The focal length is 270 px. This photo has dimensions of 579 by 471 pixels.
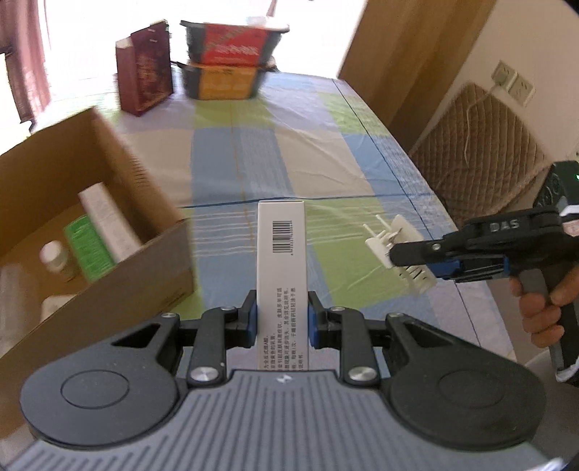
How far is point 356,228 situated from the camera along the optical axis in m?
0.372

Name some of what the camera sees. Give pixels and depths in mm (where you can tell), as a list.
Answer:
- tabletop (253, 174): 388 mm
- box (119, 159)
- carton (281, 268): 128 mm

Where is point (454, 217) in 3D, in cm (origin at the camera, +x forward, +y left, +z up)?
(81.9, -60.5, 4.5)

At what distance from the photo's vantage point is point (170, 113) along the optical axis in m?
0.438

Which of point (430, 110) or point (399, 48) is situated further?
point (430, 110)

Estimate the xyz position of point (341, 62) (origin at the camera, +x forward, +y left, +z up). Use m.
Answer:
(0.671, -0.169, 0.494)

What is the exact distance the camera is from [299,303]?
0.123 metres

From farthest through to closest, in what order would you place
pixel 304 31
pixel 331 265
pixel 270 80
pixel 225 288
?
1. pixel 304 31
2. pixel 270 80
3. pixel 331 265
4. pixel 225 288

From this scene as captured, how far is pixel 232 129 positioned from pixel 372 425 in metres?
0.467

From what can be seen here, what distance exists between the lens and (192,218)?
32.1 cm

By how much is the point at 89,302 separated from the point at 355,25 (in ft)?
2.698

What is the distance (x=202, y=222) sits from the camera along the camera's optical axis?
1.052ft

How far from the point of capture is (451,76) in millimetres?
749

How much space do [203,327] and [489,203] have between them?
0.919 meters

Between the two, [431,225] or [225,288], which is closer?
[225,288]

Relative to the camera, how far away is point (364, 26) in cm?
56.5

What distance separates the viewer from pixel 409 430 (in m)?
0.038

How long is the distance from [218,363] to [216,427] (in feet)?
0.077
